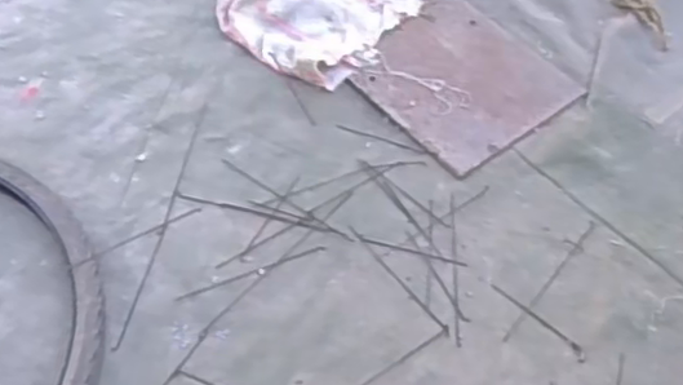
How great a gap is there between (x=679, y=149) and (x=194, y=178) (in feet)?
2.202

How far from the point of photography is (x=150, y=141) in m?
1.088

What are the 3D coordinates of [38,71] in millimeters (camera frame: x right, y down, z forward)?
(-436, -174, 1161)

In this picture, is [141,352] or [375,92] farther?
[375,92]

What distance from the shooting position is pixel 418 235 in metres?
0.979

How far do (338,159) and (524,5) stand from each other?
16.76 inches

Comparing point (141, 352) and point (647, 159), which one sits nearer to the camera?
point (141, 352)

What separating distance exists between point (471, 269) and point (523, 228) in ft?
0.314

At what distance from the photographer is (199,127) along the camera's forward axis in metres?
1.103

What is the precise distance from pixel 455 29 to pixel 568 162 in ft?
0.965

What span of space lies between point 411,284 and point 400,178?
0.164 m

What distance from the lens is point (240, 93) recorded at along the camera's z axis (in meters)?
1.135

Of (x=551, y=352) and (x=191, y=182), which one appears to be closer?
(x=551, y=352)

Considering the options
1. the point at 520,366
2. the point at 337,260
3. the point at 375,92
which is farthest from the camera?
the point at 375,92

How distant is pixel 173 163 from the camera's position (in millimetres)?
1063

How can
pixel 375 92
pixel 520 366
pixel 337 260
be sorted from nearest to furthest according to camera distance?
1. pixel 520 366
2. pixel 337 260
3. pixel 375 92

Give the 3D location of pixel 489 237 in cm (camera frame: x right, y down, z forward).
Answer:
(19.2, 5.8, 98.3)

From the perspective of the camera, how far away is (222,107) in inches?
44.18

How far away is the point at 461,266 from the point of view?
95.6cm

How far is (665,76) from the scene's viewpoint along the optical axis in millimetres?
1147

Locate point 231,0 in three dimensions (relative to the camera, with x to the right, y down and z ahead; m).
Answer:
(-0.165, -0.293, 1.210)

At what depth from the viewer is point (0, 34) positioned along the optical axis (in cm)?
120.2

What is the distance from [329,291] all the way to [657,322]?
0.396 m
